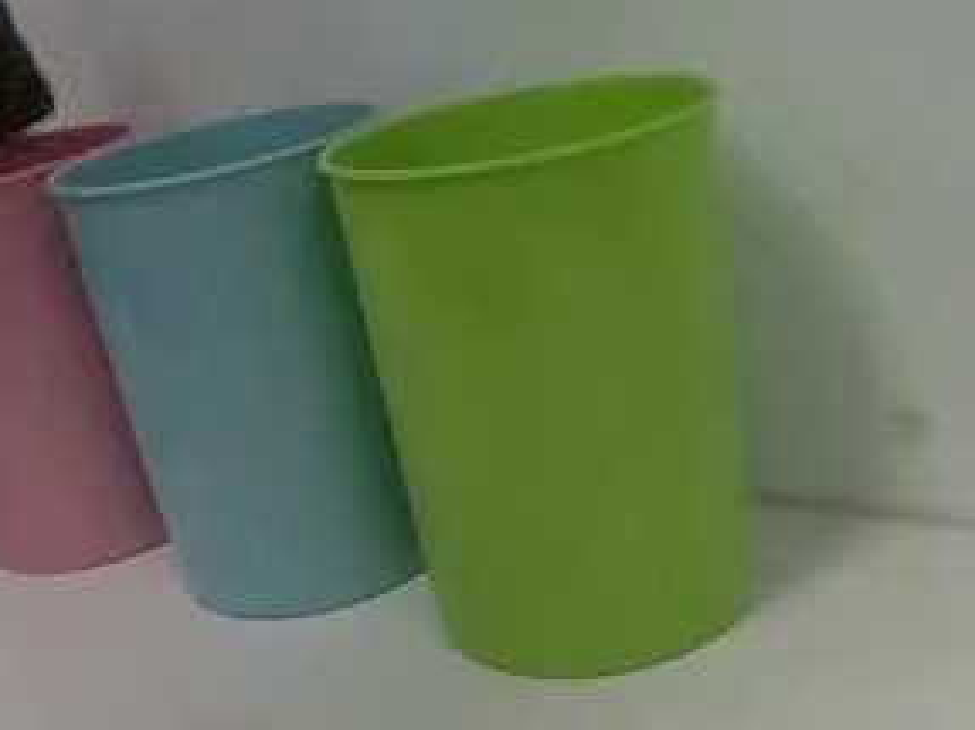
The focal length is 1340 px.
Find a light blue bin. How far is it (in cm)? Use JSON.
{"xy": [225, 307], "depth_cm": 55.2}
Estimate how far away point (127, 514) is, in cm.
71.0
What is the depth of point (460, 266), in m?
0.465
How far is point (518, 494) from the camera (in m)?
0.507
